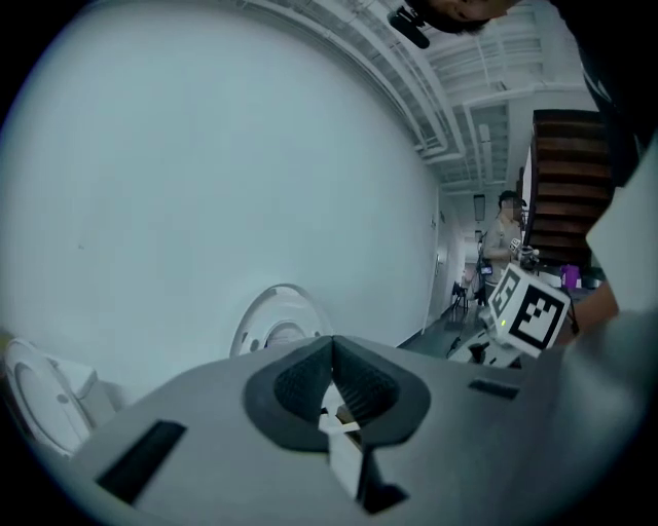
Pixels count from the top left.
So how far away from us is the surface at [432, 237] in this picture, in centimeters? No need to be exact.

~159 centimeters

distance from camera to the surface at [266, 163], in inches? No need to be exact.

~19 inches

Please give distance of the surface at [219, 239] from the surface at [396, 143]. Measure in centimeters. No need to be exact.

~138 centimeters

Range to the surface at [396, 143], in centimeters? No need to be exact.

~101 centimeters

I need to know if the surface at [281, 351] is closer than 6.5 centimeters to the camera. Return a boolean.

False

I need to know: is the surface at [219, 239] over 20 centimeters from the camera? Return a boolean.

True

